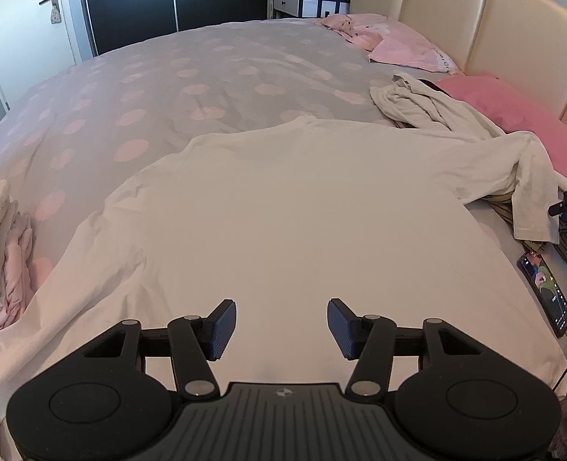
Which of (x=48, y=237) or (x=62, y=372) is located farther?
(x=48, y=237)

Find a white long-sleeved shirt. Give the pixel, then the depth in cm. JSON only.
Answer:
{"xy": [282, 212], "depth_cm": 37.4}

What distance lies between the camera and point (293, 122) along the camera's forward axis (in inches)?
20.46

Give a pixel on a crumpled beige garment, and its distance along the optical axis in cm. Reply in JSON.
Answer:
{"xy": [422, 102], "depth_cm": 51.7}

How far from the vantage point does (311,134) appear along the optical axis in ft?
1.64

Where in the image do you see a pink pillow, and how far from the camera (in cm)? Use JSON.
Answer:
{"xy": [509, 110], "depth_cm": 54.3}

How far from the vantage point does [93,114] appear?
1.858ft

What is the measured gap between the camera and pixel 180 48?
2.913ft

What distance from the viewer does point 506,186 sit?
38.1 cm

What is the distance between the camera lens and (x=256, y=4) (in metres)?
1.79

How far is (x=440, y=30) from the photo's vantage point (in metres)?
0.89

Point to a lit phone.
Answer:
(547, 292)

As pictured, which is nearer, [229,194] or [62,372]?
[62,372]

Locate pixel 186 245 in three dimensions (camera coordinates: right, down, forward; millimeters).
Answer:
(-119, 18, 335)

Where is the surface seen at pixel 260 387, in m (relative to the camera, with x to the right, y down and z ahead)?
(-0.005, 0.037, 0.060)

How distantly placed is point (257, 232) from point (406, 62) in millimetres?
931

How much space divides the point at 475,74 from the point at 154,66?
4.011 feet

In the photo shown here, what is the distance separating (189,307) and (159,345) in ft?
0.69

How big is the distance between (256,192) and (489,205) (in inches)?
16.06

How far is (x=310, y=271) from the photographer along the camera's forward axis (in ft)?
1.05

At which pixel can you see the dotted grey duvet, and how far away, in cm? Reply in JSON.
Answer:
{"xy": [168, 91], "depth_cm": 62.1}

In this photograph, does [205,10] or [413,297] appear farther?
[205,10]
